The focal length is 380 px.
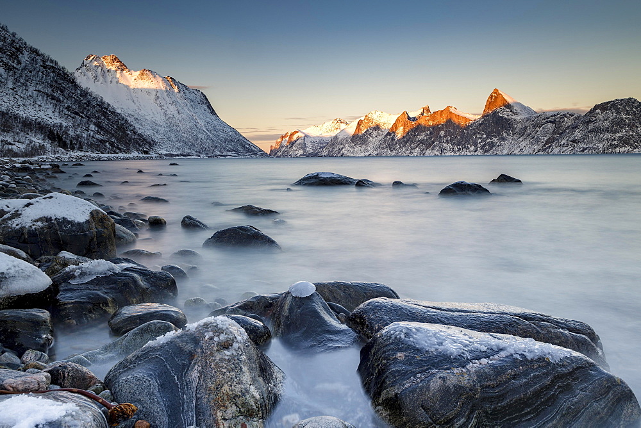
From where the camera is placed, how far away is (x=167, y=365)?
7.41 ft

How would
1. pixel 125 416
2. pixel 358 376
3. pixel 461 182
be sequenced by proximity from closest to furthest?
1. pixel 125 416
2. pixel 358 376
3. pixel 461 182

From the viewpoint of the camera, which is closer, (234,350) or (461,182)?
(234,350)

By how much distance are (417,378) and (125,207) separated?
13.9m

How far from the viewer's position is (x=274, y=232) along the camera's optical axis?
31.6 ft

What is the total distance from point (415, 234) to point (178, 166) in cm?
5796

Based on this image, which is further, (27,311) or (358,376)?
(27,311)

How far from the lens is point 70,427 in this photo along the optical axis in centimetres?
160

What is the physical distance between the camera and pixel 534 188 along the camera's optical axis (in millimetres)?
20469

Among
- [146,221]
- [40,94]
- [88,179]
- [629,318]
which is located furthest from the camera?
[40,94]

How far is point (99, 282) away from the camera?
4078 mm

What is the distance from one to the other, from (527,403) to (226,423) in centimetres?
165

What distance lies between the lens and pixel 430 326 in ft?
8.61

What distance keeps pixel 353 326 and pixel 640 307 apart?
3.76 metres

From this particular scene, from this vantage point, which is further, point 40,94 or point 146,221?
point 40,94

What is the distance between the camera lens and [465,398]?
6.82 ft

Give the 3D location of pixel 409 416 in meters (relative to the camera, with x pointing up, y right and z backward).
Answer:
(-1.13, 0.50, -2.11)

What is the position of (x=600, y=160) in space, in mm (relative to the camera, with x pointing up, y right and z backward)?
(8659, 45263, -61344)

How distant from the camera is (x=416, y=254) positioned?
7570mm

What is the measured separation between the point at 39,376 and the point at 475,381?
2388 millimetres

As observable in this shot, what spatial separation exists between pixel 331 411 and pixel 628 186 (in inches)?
954

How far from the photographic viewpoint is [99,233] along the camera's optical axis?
5.93 m

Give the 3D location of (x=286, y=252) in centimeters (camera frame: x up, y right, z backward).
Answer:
(-78, -68, -761)
